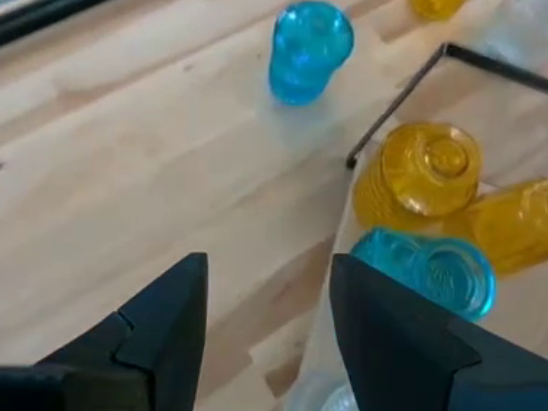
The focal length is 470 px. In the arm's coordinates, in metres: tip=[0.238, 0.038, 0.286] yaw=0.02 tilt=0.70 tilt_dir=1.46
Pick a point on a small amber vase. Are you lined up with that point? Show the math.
Small amber vase: at (527, 223)
Spot straight below the gripper: (206, 339)
Gap right in the image ≈ 0.202 m
Gap up in the image ≈ 0.066 m
Image right, in the arm's axes = (cos(yaw), sin(yaw)) = (cos(0.02), sin(0.02)) = (1.000, 0.020)
Image up, in the arm's axes = (-sin(yaw), cos(yaw)) = (-0.020, 1.000)
Move = gap right * image right + gap up * image up = 0.202 * (1.000, 0.020) + 0.066 * (-0.020, 1.000) = (0.201, 0.070) m
New position = tip + move = (0.238, 0.038) + (0.201, 0.070) = (0.439, 0.108) m
Distance to move = sqrt(0.201^2 + 0.070^2) = 0.213 m
Lined up (within 0.02 m)? 0.213 >= 0.02, so no
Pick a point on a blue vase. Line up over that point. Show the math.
Blue vase: at (314, 36)
Spot straight below the gripper: (206, 339)
Gap right in the image ≈ 0.080 m
Gap up in the image ≈ 0.233 m
Image right, in the arm's axes = (cos(yaw), sin(yaw)) = (cos(0.02), sin(0.02)) = (1.000, 0.020)
Image up, in the arm's axes = (-sin(yaw), cos(yaw)) = (-0.020, 1.000)
Move = gap right * image right + gap up * image up = 0.080 * (1.000, 0.020) + 0.233 * (-0.020, 1.000) = (0.075, 0.235) m
New position = tip + move = (0.238, 0.038) + (0.075, 0.235) = (0.313, 0.273) m
Distance to move = sqrt(0.075^2 + 0.235^2) = 0.247 m
Lined up before moving (within 0.02 m)? 0.247 >= 0.02, so no
